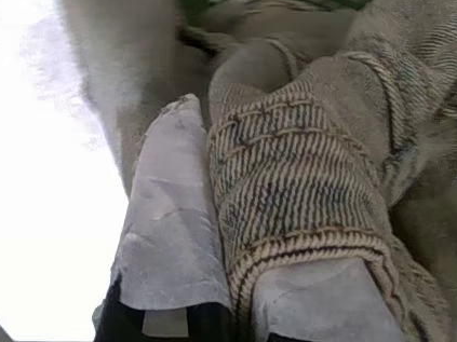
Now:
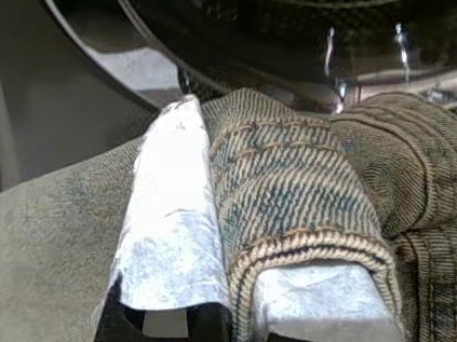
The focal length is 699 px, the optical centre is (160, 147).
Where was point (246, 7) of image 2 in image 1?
out of view
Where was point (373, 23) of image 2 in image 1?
out of view
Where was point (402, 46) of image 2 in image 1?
out of view
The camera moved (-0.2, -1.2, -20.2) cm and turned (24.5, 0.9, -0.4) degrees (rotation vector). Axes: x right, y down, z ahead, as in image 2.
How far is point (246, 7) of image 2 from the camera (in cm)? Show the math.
Match in image 1: out of view, so can't triangulate
Estimated depth ≈ 52.1 cm
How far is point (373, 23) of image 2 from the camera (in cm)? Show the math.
Match in image 1: out of view, so can't triangulate
Estimated depth ≈ 52.8 cm
